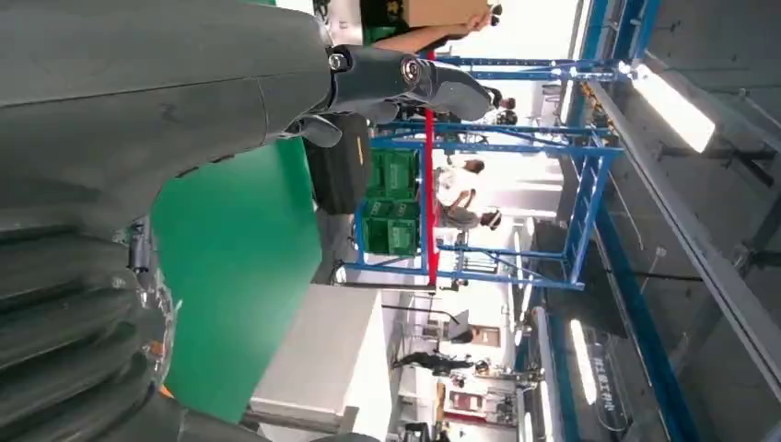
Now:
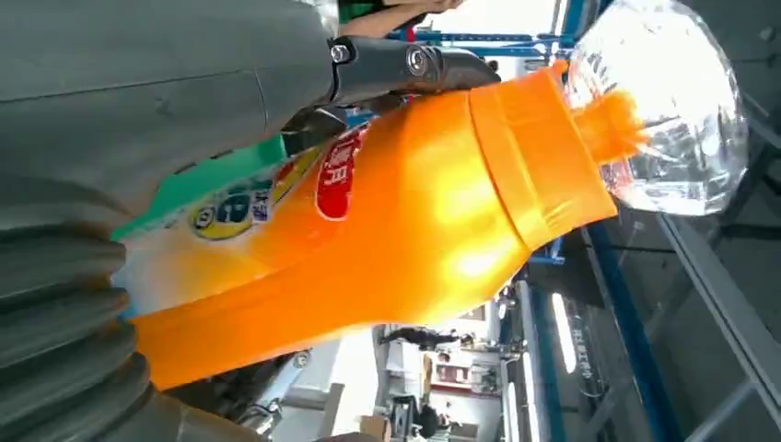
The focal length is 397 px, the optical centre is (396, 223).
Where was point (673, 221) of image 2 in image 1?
[696, 244]
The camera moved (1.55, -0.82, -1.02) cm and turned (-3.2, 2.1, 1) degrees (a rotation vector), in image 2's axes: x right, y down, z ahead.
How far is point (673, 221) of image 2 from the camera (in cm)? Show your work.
In image 1: (696, 244)
Lens distortion: small
With the camera's turn undone = (696, 244) rotated by (3.2, -2.1, -1) degrees = (674, 217)
Shift in y = 217 - 221 = -4 px, too small to triangulate
Depth ≈ 228.0 cm
